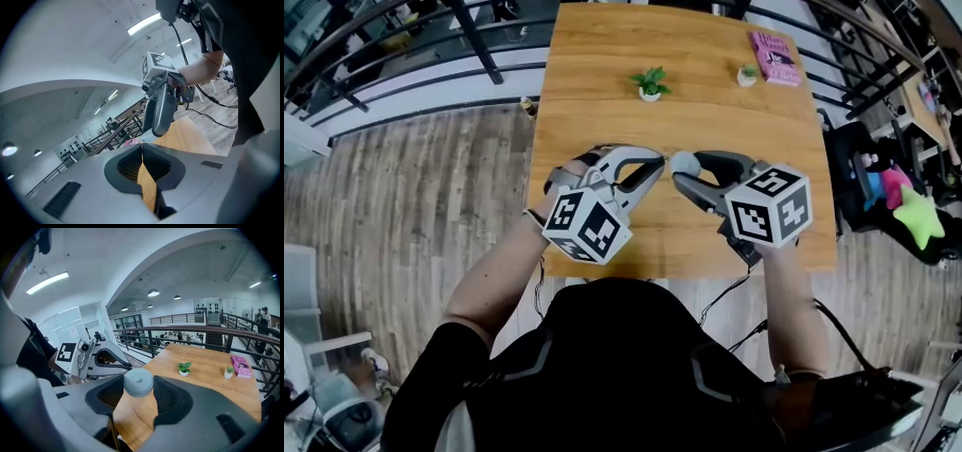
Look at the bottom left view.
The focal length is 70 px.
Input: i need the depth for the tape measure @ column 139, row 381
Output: Depth: 0.09 meters.
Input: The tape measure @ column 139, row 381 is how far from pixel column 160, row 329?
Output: About 1.07 meters apart.
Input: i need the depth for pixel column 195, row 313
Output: I'd estimate 4.38 meters.
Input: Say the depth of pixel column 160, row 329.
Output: That's 1.07 meters.
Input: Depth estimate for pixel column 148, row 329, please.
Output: Somewhere near 1.27 meters.
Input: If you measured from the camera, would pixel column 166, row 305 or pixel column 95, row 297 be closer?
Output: Closer: pixel column 95, row 297
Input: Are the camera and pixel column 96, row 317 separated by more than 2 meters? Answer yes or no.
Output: yes
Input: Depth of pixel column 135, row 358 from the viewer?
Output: Roughly 2.13 meters from the viewpoint.
